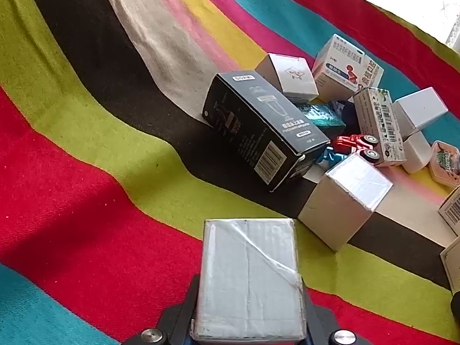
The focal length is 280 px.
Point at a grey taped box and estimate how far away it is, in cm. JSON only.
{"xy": [249, 310], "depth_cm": 8.6}
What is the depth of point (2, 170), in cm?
9.9
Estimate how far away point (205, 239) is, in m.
0.102
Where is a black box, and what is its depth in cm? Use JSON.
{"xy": [257, 119], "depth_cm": 16.8}
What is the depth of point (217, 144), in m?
0.196
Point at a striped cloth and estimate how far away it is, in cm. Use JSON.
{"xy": [55, 173], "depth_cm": 11.5}
